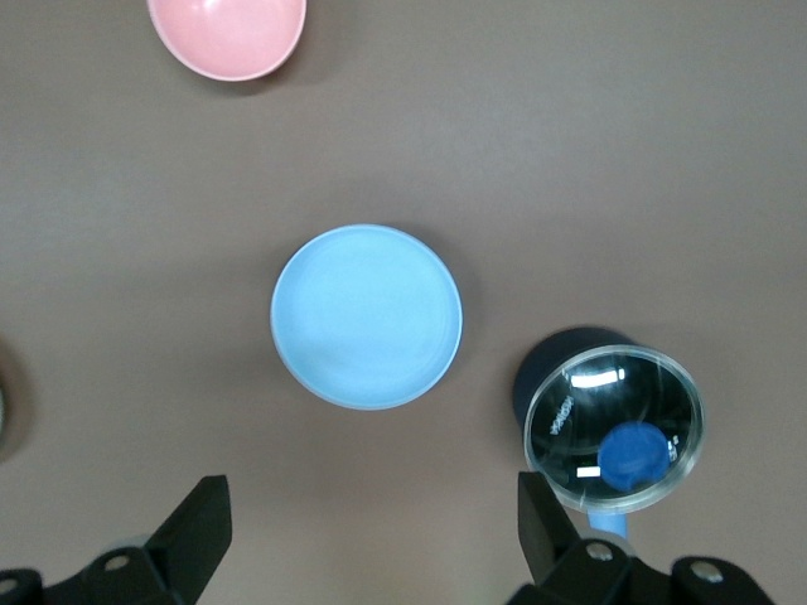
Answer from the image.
To place the blue plate @ (366, 301) at the pink plate @ (231, 40), the robot would have to move it horizontally to the left in the image.
Sliding the blue plate @ (366, 301) over to the pink plate @ (231, 40) would move it in the image in this vertical direction: up.
